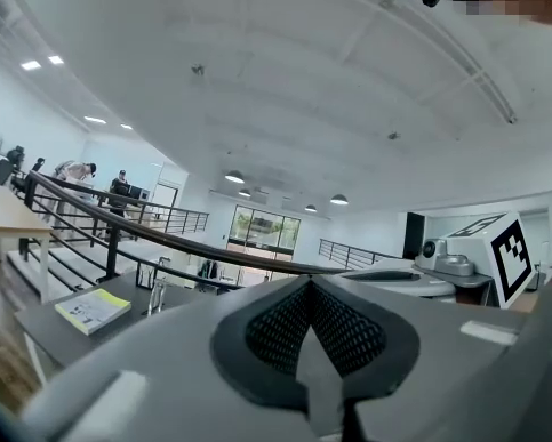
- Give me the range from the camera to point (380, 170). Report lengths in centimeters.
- 467.4 centimeters from the camera.
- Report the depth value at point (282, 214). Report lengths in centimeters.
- I'd say 870.2 centimeters.
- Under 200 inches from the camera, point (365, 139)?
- Yep.
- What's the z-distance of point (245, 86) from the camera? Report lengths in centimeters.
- Looks like 282.1 centimeters.
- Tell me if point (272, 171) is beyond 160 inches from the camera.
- Yep.
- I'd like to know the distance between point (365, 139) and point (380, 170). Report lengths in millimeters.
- Just about 1735 millimeters.
